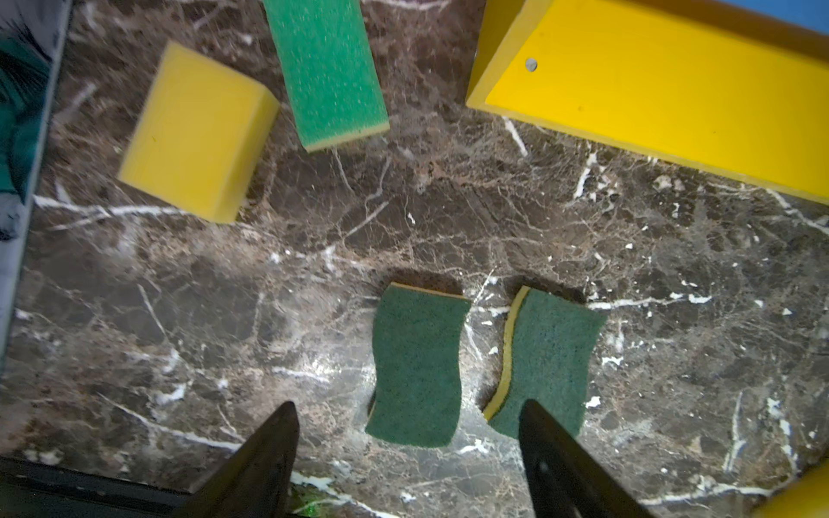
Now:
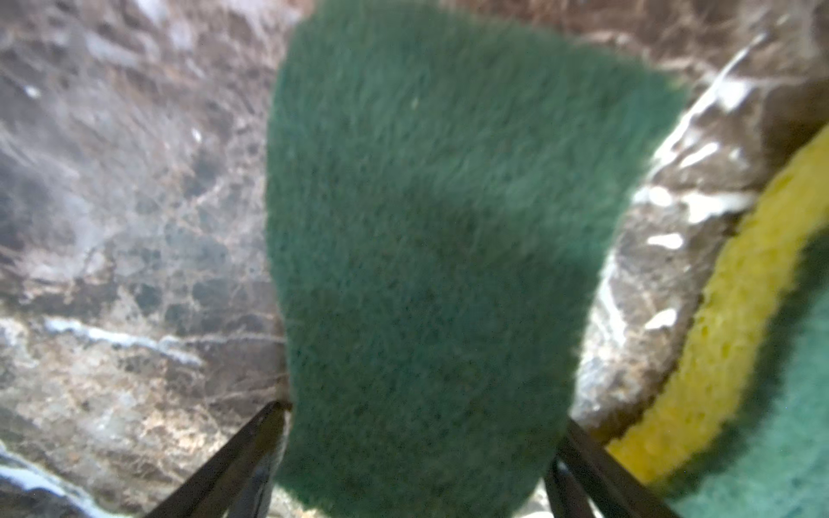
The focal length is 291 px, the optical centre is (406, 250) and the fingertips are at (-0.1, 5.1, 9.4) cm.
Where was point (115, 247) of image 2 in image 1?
[305, 338]
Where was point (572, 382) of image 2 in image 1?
[459, 379]
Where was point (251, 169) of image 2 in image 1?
[355, 309]
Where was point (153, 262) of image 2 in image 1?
[317, 342]
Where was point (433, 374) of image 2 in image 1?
[418, 379]
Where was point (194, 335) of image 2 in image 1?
[327, 370]
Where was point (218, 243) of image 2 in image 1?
[341, 334]
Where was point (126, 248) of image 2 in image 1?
[308, 338]
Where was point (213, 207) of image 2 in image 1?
[341, 322]
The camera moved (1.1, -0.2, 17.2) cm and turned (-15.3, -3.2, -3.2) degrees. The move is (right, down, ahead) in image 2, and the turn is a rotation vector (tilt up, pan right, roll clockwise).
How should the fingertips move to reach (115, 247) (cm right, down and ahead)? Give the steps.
Match in image 1: (305, 338)
Lens distortion: small
With the camera's turn undone = (305, 338) rotated by (15.3, 3.2, 3.2) degrees = (324, 252)
Parallax in x = 324 - 115 = 209 px
Pixels from centre = 324 - 406 = -82 px
Depth = (focal length * move right - pixels from centre * move ahead) / parallax = (291 * 1.1 - (-82) * 17.2) / 209 = (320.1 - (-1410.4)) / 209 = 1730.5 / 209 = 8.3 cm
Right of the camera = (x - centre x) * depth / focal length = (115 - 406) * 8.3 / 291 = -8.3 cm
Down from the camera = (y - centre y) * depth / focal length = (247 - 250) * 8.3 / 291 = -0.1 cm
From the fingertips = (right, down, depth) - fingertips = (-8.3, -0.1, 8.3) - (-0.1, 5.1, 9.4) = (-8.2, -5.2, -1.1) cm
Is that point where the fingertips would close? no
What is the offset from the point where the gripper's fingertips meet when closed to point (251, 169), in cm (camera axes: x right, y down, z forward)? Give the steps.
Match in image 1: (355, 309)
Lens distortion: small
With the camera's turn undone = (355, 309) rotated by (15.3, 3.2, 3.2) degrees = (371, 228)
Parallax in x = 371 - 251 = 120 px
Pixels from centre = 371 - 406 = -35 px
Depth = (focal length * move right - pixels from centre * move ahead) / parallax = (291 * 1.1 - (-35) * 17.2) / 120 = (320.1 - (-602)) / 120 = 922.1 / 120 = 7.7 cm
Right of the camera = (x - centre x) * depth / focal length = (251 - 406) * 7.7 / 291 = -4.1 cm
Down from the camera = (y - centre y) * depth / focal length = (169 - 250) * 7.7 / 291 = -2.1 cm
From the fingertips = (right, down, depth) - fingertips = (-4.1, -2.1, 7.7) - (-0.1, 5.1, 9.4) = (-4.0, -7.2, -1.7) cm
Is that point where the fingertips would close? no
